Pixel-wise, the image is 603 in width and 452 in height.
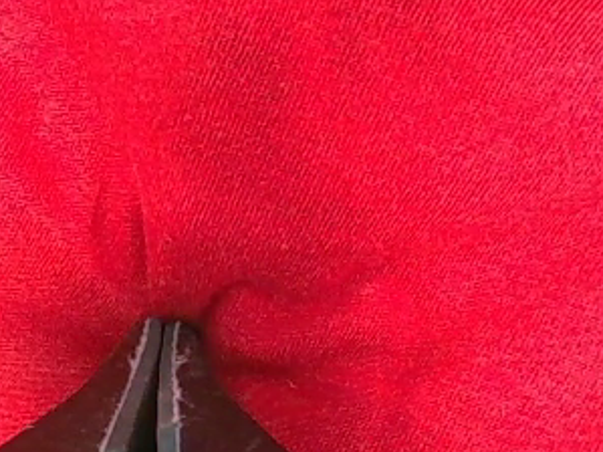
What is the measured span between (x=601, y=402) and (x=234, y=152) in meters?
0.07

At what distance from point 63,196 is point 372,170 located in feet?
0.16

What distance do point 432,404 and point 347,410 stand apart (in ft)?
0.04

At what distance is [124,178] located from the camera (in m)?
0.13

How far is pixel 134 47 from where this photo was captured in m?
0.12

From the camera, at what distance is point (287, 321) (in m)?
0.13

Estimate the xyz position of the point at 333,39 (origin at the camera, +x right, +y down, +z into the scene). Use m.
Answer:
(0.004, -0.028, 0.120)

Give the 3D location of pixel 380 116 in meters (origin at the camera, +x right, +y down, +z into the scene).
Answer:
(0.011, -0.016, 0.121)

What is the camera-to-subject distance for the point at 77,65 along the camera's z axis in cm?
12.5

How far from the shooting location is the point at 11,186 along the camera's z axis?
4.96 inches

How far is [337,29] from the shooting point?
0.392 ft

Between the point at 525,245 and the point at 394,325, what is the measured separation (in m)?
0.02

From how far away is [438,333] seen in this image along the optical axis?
0.13 m

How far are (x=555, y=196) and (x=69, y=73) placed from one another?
0.08 metres

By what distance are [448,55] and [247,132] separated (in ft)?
0.10

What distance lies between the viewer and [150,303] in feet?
0.43

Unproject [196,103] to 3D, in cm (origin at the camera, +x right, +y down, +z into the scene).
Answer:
(-1.7, -1.9, 12.3)

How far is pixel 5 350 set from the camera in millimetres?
133
